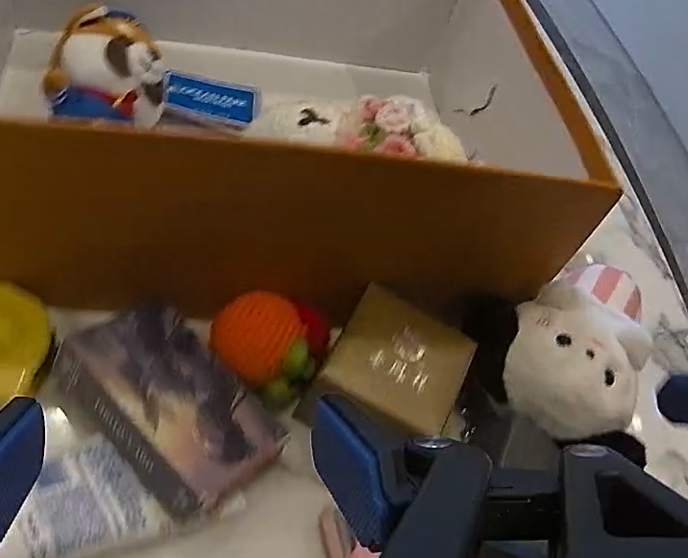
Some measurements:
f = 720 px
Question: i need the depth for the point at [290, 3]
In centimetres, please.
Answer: Roughly 43.5cm from the viewpoint.

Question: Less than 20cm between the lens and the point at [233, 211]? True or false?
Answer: false

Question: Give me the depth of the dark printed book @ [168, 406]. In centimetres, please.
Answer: The dark printed book @ [168, 406] sits about 27.1cm away.

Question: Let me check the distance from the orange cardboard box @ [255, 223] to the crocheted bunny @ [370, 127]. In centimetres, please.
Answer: Around 10.1cm, point to point.

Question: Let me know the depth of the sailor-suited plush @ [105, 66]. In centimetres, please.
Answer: Roughly 33.7cm.

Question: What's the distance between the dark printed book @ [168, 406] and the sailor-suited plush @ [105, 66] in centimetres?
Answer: About 17.9cm, straight-line.

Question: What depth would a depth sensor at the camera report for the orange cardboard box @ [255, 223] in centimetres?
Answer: 28.2cm, roughly.

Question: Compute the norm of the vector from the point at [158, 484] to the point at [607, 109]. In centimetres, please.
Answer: That's roughly 136.3cm.

